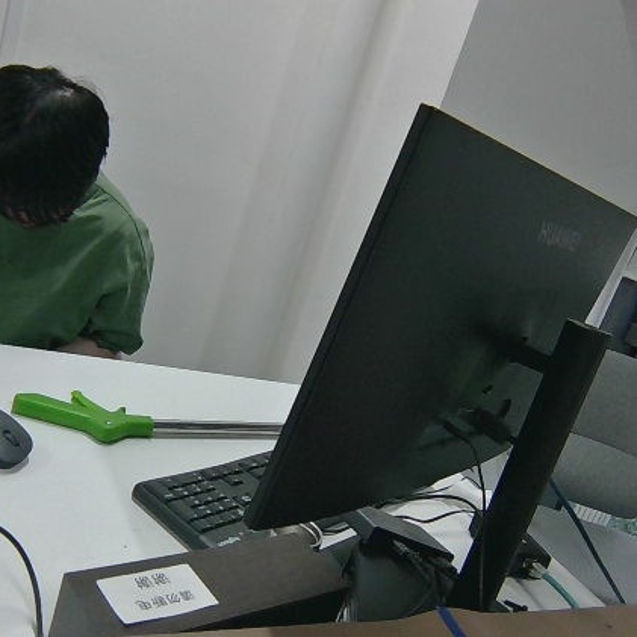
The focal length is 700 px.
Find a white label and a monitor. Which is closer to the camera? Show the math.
White label: pixel (158, 595), depth: about 51.8 cm
Monitor: pixel (453, 348), depth: about 57.9 cm
Comparison: 51.8 < 57.9
Closer: white label
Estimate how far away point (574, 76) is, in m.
1.897
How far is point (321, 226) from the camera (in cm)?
215.3
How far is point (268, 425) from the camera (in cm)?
99.9
